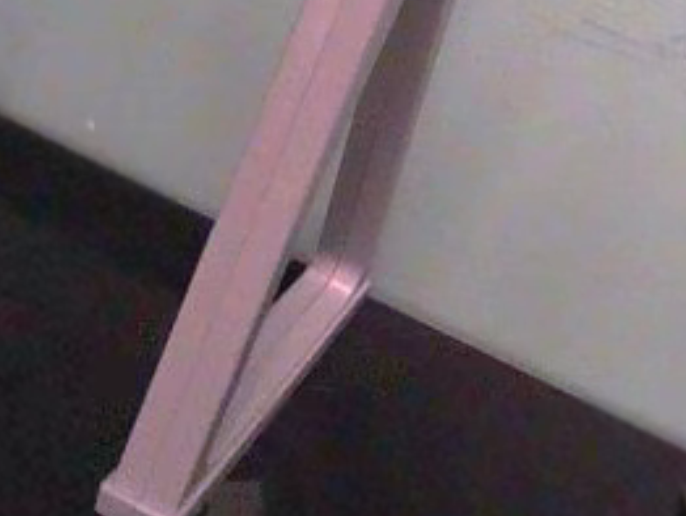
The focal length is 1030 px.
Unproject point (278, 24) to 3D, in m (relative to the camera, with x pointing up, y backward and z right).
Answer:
(0.097, -0.425, -0.026)

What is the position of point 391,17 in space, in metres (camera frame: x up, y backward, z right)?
(0.063, -0.266, 0.013)

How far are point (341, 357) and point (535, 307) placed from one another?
3.45 inches

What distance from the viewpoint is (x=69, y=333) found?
374mm

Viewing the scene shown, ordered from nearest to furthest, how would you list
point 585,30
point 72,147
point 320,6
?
point 320,6 → point 585,30 → point 72,147

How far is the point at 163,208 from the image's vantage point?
0.457m

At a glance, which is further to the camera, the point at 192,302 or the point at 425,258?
the point at 425,258

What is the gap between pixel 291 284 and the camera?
1.431ft

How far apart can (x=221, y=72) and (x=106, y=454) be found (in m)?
0.180

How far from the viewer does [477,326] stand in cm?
44.5

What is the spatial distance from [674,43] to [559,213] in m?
0.083

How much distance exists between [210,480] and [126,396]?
0.052 metres

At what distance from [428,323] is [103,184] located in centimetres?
15.4

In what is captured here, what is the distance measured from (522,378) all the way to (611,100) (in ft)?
0.396

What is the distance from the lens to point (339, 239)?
416mm

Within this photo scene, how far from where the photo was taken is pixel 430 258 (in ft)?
1.445

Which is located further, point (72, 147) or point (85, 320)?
point (72, 147)

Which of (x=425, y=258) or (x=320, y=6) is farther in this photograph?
(x=425, y=258)

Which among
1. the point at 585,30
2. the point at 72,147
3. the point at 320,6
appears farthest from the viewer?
the point at 72,147

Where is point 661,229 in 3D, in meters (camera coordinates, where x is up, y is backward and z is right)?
(0.012, -0.403, 0.127)

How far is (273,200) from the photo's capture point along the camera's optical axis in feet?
0.906

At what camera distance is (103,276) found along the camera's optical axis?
0.406 meters

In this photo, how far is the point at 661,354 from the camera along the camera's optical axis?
0.424 meters
